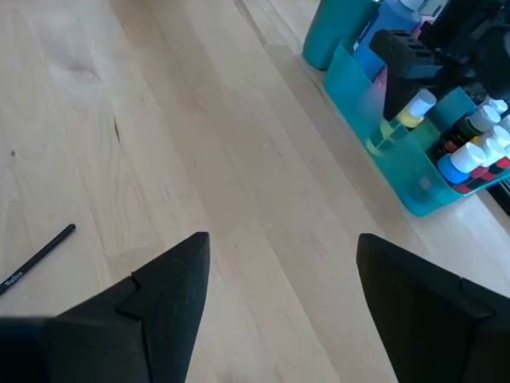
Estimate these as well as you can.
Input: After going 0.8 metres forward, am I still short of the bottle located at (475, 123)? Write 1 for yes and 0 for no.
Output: 0
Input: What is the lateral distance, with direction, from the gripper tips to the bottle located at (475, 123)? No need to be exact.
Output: 27 centimetres to the right.
